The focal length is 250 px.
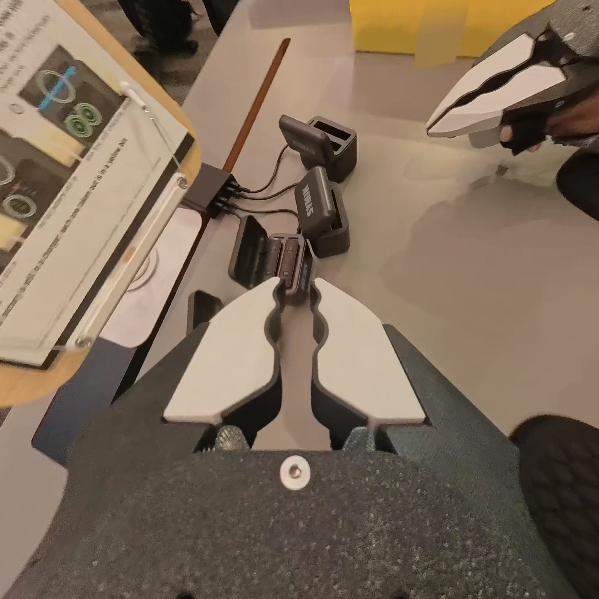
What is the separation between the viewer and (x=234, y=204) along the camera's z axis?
0.371 m

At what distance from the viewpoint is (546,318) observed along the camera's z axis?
25.6 centimetres

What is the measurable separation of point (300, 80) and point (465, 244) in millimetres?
405

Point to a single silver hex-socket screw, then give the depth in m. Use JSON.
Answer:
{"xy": [294, 472], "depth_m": 0.052}

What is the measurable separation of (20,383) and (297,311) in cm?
27.0

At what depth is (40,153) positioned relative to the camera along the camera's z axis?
0.690ft

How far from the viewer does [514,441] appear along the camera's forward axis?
223 millimetres

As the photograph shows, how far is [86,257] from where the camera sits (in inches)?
9.44

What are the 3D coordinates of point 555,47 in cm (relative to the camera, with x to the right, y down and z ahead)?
(20.8, -20.5, 20.4)

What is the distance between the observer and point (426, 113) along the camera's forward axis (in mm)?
366

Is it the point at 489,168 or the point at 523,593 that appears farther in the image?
the point at 489,168

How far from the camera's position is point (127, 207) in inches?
10.09

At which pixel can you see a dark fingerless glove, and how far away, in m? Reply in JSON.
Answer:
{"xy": [525, 138], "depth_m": 0.227}

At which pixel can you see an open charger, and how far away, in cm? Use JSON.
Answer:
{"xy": [285, 259], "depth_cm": 28.0}

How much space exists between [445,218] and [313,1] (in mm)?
563

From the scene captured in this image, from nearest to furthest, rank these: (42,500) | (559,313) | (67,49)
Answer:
(67,49) → (559,313) → (42,500)

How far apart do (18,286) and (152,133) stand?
0.623 ft

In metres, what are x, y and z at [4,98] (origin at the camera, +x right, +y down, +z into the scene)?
(-0.227, -0.155, 0.193)

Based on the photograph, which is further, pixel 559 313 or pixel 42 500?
pixel 42 500

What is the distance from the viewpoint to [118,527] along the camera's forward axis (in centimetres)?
4.2
